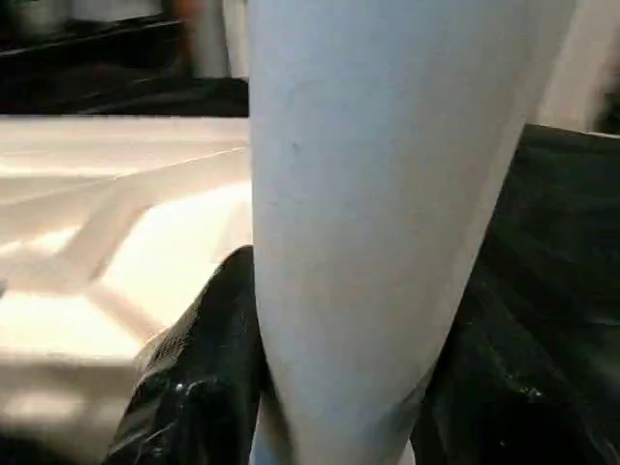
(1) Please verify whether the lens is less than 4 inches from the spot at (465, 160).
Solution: yep
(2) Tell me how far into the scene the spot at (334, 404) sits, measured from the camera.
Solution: 2.8 inches
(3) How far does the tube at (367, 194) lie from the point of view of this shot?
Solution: 1.9 inches
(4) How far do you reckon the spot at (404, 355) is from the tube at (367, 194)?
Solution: 1.3 inches
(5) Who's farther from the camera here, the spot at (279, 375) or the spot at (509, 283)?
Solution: the spot at (509, 283)
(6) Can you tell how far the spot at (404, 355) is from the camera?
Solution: 2.6 inches
